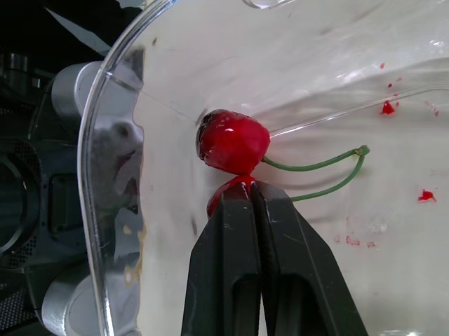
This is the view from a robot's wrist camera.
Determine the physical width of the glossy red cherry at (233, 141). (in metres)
0.028m
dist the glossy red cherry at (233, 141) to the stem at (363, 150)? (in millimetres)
58mm
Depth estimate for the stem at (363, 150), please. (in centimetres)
11.6cm
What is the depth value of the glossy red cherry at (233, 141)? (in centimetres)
10.1cm
